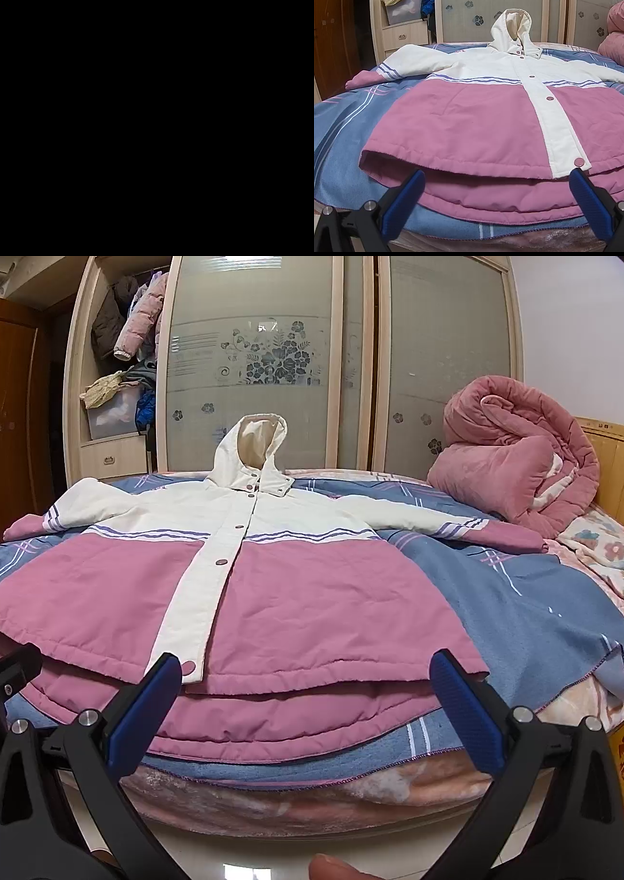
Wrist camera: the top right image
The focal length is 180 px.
Find the depth of the white hood at [513, 29]. A rough figure will do. Spell it out.
Answer: seventy centimetres
Need to know the nearer one: the surface at [354, 152] or the surface at [581, 165].
Answer: the surface at [581, 165]
How far into the scene is the surface at [607, 80], counting from the camera? A rough figure will do. Spell it out.
Answer: forty-one centimetres
How far back from the lens is the surface at [389, 51]? A rough figure will do. Spell it out.
Answer: one hundred thirty-one centimetres
Estimate depth: the surface at [601, 13]. A rough figure will do. Spell it out.
Answer: eighty-two centimetres
nearer the camera? the surface at [557, 32] or the surface at [501, 106]
Answer: the surface at [501, 106]
